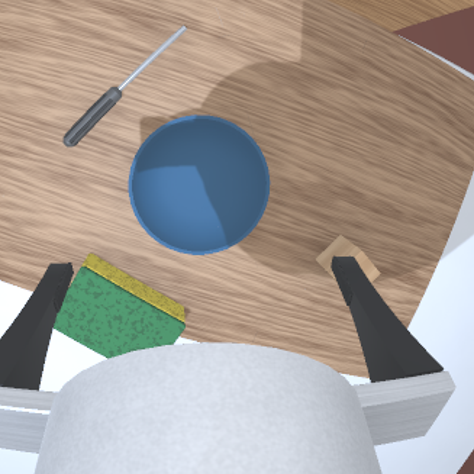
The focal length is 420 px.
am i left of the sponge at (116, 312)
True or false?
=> false
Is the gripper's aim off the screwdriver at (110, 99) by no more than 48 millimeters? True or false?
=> false
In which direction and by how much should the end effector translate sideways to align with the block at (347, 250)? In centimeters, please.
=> 12.9 centimeters to the right
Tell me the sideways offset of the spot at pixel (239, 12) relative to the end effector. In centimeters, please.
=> 3.6 centimeters to the right
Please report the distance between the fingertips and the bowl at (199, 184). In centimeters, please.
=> around 22.2 centimeters
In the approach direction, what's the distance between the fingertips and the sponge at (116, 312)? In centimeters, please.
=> around 14.3 centimeters
